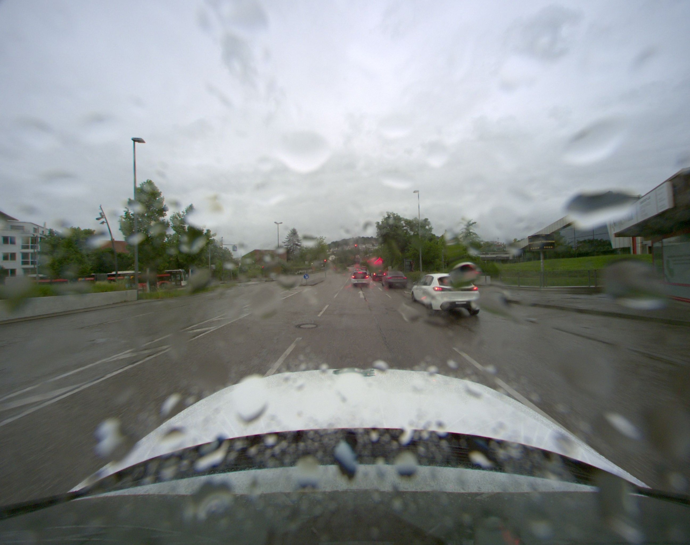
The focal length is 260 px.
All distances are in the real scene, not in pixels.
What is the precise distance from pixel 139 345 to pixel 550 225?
82534mm

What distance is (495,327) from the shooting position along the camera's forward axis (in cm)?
690

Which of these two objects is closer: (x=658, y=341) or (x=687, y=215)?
(x=658, y=341)

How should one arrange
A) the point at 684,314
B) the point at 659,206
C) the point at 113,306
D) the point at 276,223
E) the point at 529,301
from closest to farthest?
the point at 684,314 → the point at 659,206 → the point at 529,301 → the point at 113,306 → the point at 276,223

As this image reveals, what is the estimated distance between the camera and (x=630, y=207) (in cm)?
1061

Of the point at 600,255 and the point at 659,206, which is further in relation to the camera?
the point at 600,255

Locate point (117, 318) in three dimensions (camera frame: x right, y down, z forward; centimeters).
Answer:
(-828, 169, 919)

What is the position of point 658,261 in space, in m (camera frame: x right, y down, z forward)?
(14.27, -0.42, 11.94)

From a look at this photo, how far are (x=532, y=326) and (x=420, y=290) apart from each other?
3.88m

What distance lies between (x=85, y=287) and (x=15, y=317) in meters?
4.49

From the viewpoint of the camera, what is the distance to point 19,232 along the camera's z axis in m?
52.5

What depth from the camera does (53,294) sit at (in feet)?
34.9

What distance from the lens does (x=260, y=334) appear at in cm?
644

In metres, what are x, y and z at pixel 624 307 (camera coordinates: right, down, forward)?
(8.75, 1.14, 8.24)

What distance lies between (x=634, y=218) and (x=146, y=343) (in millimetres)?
16855

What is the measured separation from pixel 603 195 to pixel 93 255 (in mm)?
100812

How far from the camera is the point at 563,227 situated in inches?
2477

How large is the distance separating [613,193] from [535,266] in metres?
22.1

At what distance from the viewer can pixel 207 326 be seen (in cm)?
747

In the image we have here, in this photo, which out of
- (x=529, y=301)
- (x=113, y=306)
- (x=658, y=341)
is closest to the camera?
(x=658, y=341)

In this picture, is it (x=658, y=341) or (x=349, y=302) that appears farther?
(x=349, y=302)

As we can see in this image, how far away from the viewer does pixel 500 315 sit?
8.74 meters

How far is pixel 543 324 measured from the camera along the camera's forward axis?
714 centimetres
